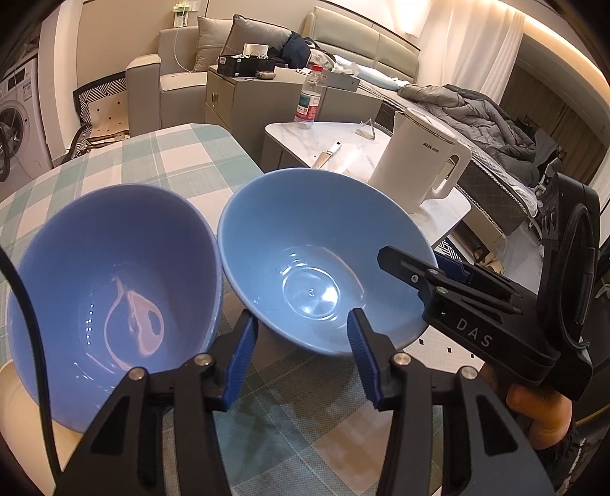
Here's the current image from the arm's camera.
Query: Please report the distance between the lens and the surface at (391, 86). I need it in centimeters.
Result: Estimated at 169.4 cm.
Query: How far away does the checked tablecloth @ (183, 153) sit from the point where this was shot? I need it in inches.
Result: The checked tablecloth @ (183, 153) sits about 12.9 in away.
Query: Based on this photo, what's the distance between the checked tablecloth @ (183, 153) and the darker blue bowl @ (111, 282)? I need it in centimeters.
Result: About 26.5 cm, straight-line.
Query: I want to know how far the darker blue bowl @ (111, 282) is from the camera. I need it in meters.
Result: Roughly 0.150 m from the viewpoint.
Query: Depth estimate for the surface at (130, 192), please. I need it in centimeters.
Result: That's 13.4 cm.
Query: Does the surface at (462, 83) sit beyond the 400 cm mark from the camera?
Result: No.
